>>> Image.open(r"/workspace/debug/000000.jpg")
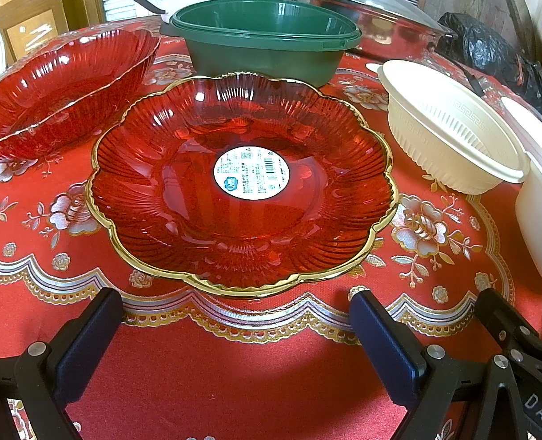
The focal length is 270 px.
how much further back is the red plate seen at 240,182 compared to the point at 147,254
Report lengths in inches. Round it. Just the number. 2
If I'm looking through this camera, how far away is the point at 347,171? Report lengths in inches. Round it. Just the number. 6
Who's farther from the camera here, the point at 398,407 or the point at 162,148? point at 162,148
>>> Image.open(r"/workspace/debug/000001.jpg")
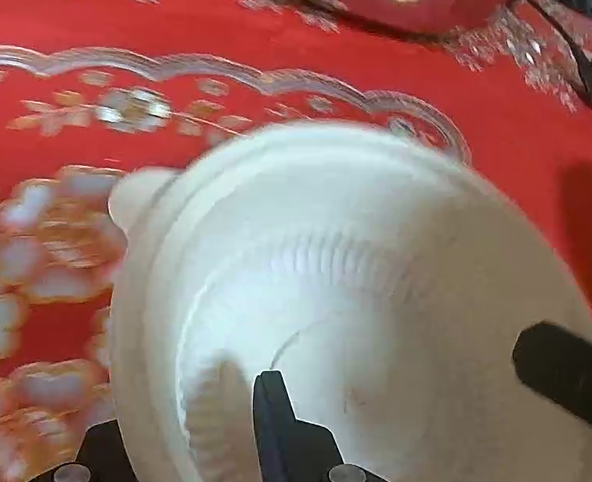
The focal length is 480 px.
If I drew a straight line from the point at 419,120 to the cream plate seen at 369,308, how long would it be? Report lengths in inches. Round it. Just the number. 5
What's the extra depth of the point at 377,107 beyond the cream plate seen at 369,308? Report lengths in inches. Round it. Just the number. 3
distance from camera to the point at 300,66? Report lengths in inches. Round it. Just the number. 9
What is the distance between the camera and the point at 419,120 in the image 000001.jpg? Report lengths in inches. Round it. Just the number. 10
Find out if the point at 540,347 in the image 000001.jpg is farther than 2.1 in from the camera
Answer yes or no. Yes.
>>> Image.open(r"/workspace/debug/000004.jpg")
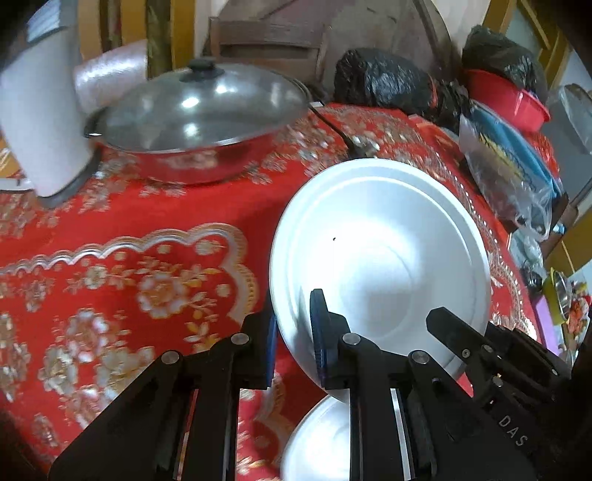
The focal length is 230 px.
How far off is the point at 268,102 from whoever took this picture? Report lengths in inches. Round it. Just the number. 11
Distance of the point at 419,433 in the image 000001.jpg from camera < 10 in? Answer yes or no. Yes.
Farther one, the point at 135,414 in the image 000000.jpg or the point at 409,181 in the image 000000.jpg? point at 409,181 in the image 000000.jpg
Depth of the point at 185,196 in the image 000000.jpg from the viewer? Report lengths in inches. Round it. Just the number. 6
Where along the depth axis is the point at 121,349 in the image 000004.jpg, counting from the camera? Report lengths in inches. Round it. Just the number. 6
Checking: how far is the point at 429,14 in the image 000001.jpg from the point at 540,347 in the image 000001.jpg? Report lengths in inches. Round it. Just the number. 8
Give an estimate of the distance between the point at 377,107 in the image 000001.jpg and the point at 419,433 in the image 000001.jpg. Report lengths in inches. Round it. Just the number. 6
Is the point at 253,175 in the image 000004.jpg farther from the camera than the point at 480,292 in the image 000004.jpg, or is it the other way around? point at 253,175 in the image 000004.jpg
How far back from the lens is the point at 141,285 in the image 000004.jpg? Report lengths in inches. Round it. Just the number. 7
